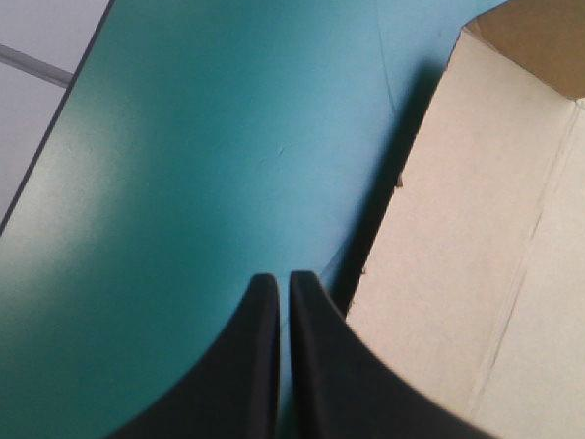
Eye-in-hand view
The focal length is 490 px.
fingertips → the box at 476,299 - 8.3 in.
